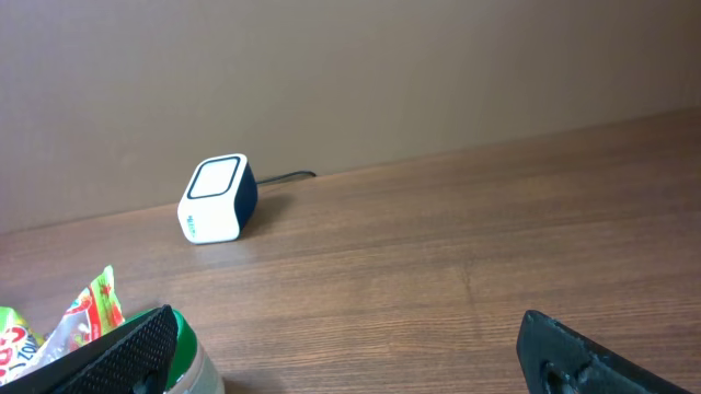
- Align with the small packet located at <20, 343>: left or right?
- Left.
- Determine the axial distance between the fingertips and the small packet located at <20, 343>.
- Around 0.167 metres.
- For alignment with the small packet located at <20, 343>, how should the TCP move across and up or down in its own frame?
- 0.304 metres left, then 0.189 metres down.
